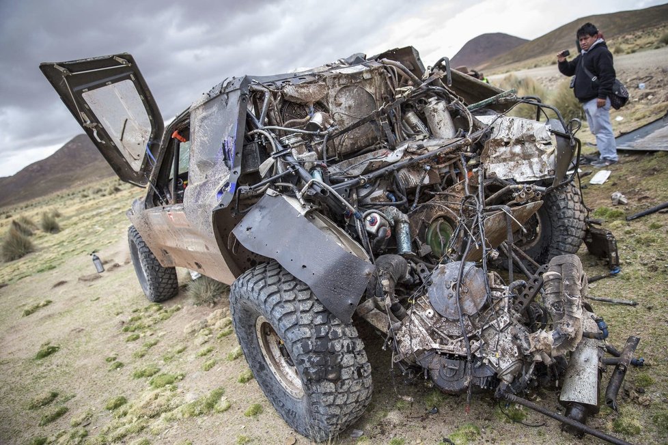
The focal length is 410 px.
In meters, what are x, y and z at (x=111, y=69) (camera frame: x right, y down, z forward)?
(-2.59, -1.78, 4.76)

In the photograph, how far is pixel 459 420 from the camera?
2332mm

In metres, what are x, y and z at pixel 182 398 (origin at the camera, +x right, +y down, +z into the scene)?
(-1.24, 1.44, 3.35)

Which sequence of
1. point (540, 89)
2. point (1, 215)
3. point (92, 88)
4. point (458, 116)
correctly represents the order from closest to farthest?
point (458, 116), point (92, 88), point (540, 89), point (1, 215)

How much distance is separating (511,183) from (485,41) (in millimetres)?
58500

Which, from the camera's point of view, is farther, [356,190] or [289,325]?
[356,190]

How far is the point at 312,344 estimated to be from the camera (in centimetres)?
227

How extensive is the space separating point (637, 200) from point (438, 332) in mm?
3807

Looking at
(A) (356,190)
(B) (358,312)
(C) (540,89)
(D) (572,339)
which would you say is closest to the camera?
(D) (572,339)

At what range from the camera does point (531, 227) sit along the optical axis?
3.95 m

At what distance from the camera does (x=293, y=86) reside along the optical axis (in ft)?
11.5

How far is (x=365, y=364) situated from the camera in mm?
2379

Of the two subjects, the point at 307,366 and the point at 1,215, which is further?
the point at 1,215

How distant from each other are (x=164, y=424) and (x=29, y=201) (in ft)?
226

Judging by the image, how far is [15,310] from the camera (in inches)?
305

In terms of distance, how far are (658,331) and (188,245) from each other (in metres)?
3.68

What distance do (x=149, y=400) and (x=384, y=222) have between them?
97.0 inches

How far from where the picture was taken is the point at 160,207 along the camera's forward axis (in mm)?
4402

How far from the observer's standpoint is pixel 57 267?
34.6 ft

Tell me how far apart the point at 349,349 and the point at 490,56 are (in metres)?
56.8

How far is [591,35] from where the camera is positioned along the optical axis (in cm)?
595

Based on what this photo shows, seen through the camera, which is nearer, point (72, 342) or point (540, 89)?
point (72, 342)

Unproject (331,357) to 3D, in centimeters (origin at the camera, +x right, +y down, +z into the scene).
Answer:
(-1, 75, 228)
